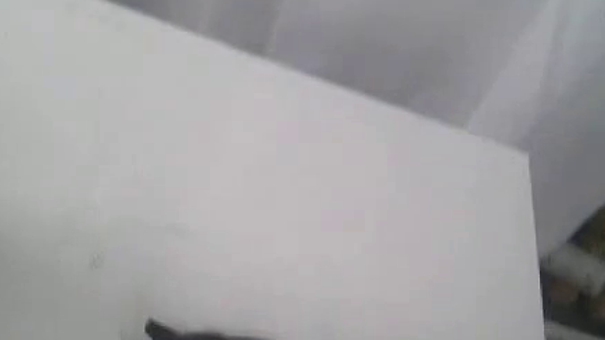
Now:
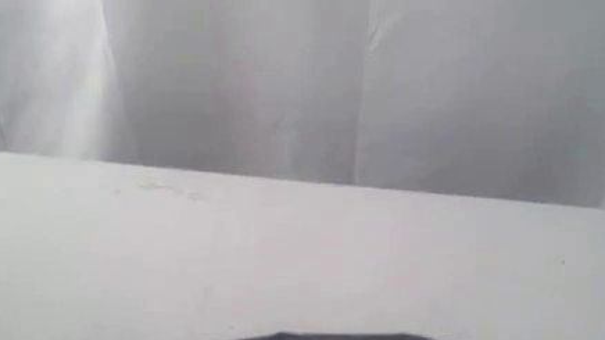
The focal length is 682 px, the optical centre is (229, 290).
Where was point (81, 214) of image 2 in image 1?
[3, 8]
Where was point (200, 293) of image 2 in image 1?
[113, 112]
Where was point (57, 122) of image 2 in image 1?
out of view
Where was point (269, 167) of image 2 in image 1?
[191, 19]
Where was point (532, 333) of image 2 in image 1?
[385, 212]
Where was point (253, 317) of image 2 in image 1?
[159, 145]
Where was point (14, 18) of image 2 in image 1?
out of view
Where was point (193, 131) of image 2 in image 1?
out of view
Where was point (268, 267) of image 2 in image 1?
[179, 105]
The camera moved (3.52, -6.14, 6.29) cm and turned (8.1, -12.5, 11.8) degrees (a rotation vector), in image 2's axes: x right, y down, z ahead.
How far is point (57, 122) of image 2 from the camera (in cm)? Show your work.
Same point in image 1: out of view, so can't triangulate
Estimated depth ≈ 76.1 cm
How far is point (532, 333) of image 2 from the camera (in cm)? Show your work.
Same point in image 1: (385, 212)
Lens distortion: small
Without the rotation = (385, 212) rotated by (-8.1, 12.5, -11.8) degrees = (538, 258)
Parallax in y = 258 - 333 = -75 px
Pixels from centre = 258 - 290 = -32 px
Depth = (focal length · move down - pixels from centre · move ahead) / parallax = (682 · (-6.14) - (-32) · 6.29) / (-75) = (-4187.48 - (-201.28)) / (-75) = -3986.2 / (-75) = 53.1 cm
